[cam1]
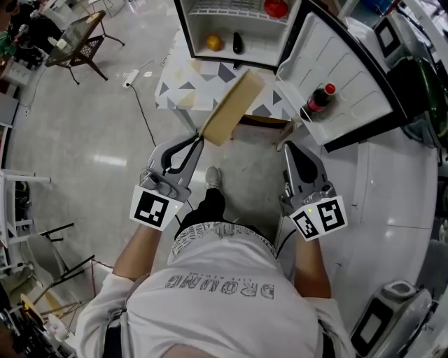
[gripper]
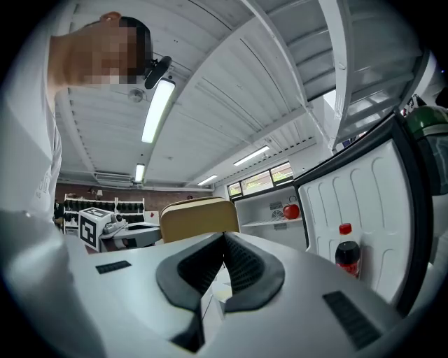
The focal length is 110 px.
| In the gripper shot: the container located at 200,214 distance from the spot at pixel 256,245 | 13.3 centimetres |
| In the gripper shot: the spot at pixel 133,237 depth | 15.0 centimetres |
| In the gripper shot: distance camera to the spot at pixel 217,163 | 343.8 centimetres |
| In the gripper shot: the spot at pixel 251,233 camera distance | 66.3 centimetres |
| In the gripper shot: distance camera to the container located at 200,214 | 18.8 centimetres |
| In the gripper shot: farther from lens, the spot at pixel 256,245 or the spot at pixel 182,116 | the spot at pixel 182,116 |
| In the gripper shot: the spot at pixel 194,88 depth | 127.3 centimetres |
